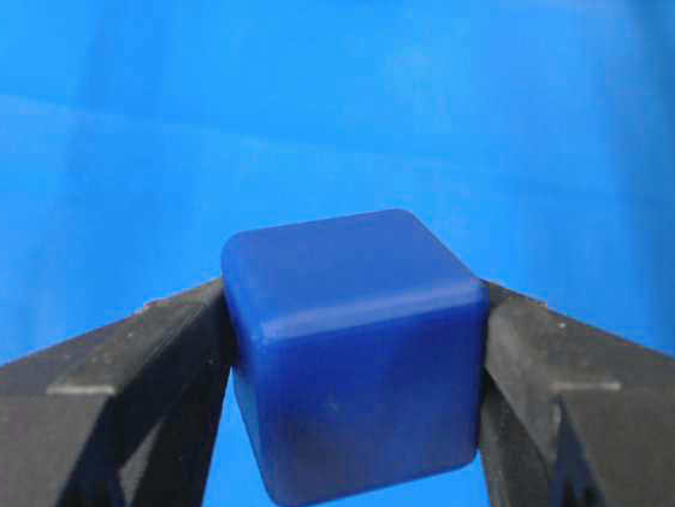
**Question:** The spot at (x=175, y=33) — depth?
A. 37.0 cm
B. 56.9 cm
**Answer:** B. 56.9 cm

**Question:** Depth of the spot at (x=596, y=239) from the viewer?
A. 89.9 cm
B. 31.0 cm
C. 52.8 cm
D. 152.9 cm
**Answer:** C. 52.8 cm

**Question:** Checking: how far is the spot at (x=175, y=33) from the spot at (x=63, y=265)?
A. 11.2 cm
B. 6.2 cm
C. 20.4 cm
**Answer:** C. 20.4 cm

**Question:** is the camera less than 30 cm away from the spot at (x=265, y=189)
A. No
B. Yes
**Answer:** A. No

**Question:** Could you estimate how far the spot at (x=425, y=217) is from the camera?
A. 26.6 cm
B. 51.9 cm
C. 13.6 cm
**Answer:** B. 51.9 cm

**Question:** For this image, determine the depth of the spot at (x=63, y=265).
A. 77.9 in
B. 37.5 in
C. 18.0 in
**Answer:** C. 18.0 in

